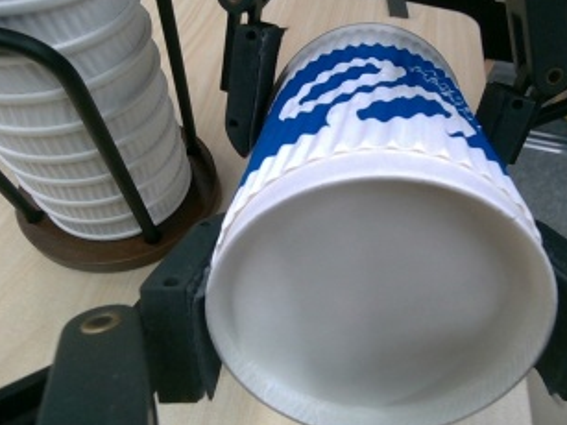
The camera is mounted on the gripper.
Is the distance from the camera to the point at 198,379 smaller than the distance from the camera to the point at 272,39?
Yes

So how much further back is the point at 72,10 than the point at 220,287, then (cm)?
Approx. 6.3 cm

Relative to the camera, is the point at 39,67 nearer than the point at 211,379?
No

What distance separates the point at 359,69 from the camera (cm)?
Approx. 8.0 cm

